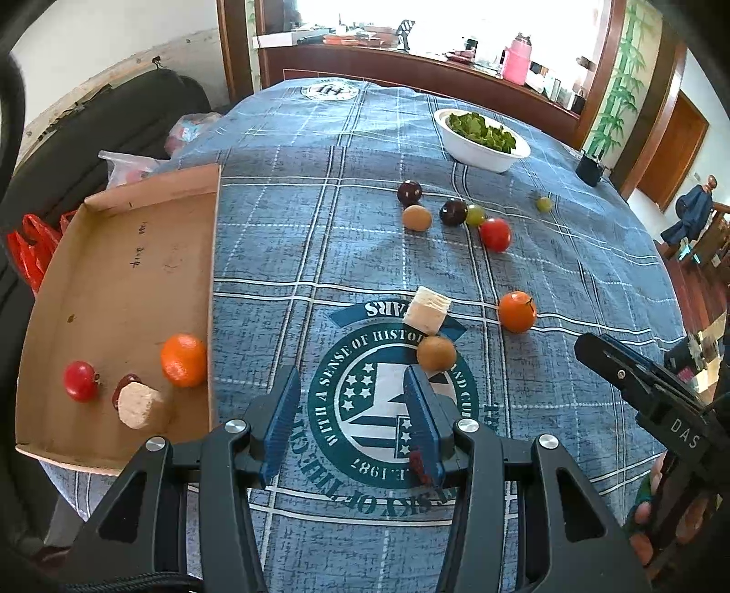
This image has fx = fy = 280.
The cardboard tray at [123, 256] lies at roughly 22.2 cm from the camera.
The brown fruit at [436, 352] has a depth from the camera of 17.8 cm.
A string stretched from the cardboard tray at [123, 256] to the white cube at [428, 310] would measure 29.8 cm.
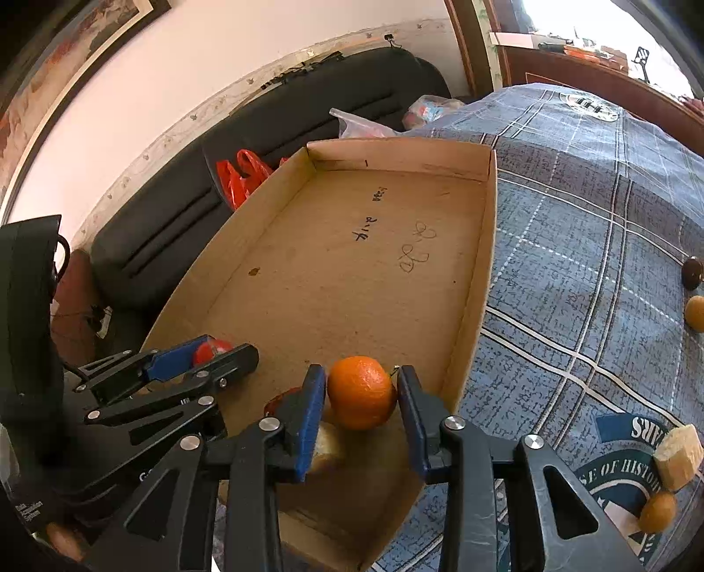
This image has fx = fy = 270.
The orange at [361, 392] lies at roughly 10.4 cm from the camera.
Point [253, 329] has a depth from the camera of 18.5 cm.
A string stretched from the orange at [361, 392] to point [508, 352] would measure 8.8 cm.
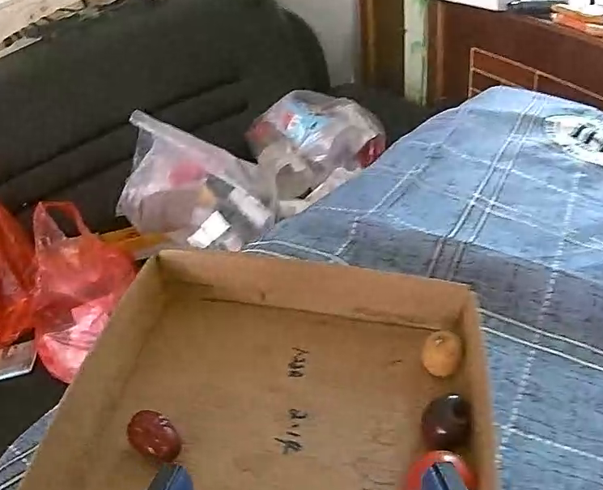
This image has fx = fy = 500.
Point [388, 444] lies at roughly 24.1 cm from the camera.
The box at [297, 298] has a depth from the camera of 31.9 cm.
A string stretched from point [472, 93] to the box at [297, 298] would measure 100.1 cm.
